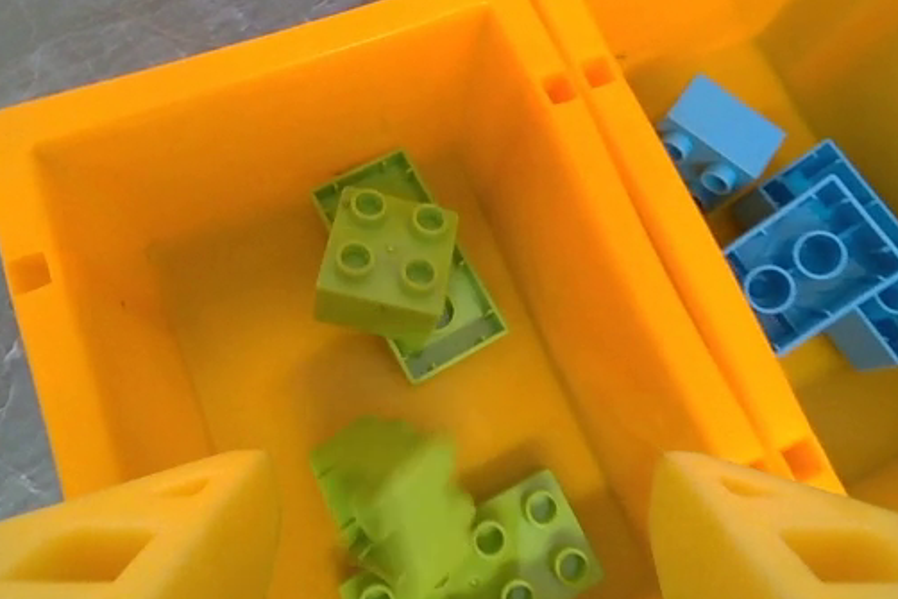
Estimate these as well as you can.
Does the lime green brick at (385, 270) appear on the left or right relative to the tool tip? Answer in a sentence. Answer: The lime green brick at (385, 270) is positioned to the gripper's left.
What's the forward offset of the lime green brick at (385, 270) from the fingertips along the tool axis, in inches? Answer in a sentence. Answer: Ignoring sideways offset, the lime green brick at (385, 270) is ahead of the fingertips along the tool axis by 3.4 inches.
